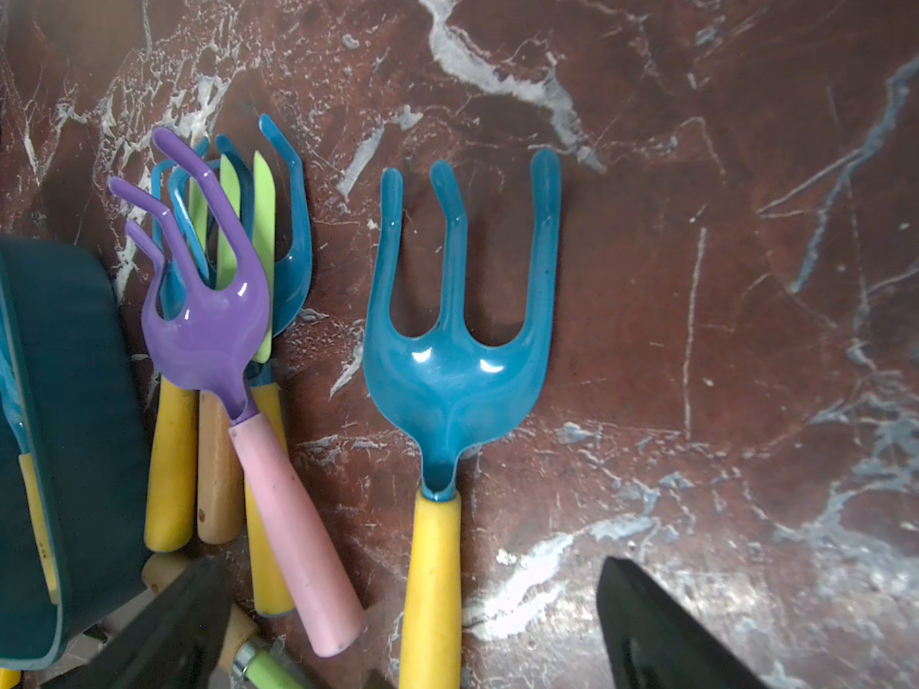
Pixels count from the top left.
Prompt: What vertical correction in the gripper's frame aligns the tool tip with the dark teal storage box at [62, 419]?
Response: 2.5 in down

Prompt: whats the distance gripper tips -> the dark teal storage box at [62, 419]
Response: 9.5 in

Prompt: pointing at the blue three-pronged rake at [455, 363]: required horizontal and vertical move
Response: 0.6 in to the right, 0.1 in up

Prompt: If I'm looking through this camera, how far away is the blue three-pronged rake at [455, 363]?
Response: 6.5 in

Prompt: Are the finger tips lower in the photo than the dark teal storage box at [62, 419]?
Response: yes

